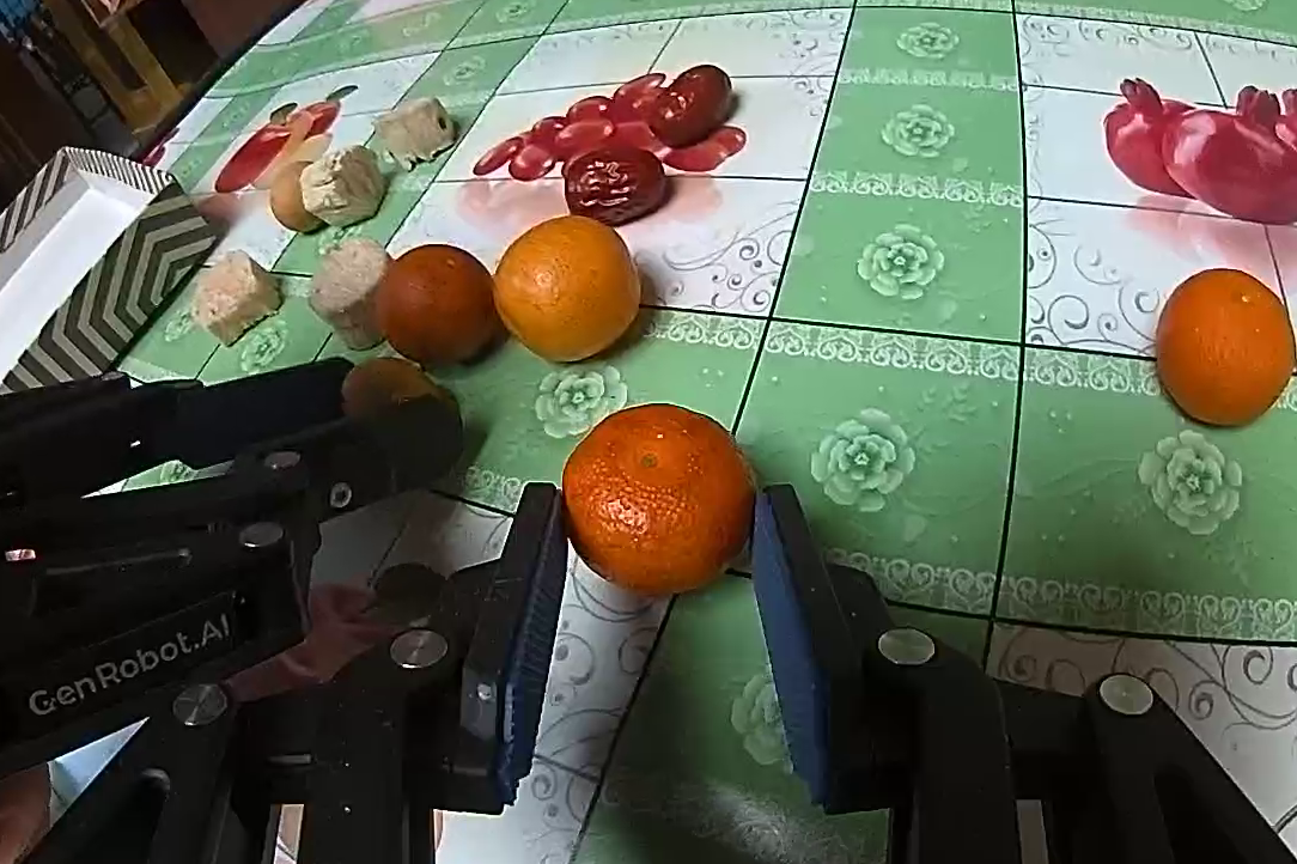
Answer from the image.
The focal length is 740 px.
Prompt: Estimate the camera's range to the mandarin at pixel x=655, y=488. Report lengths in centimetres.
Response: 11.2 centimetres.

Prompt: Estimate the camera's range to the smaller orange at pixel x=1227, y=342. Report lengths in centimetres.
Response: 10.6 centimetres.

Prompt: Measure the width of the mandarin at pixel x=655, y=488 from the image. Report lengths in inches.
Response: 1.2 inches.

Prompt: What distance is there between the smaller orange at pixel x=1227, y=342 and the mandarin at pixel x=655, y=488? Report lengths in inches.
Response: 4.3 inches.

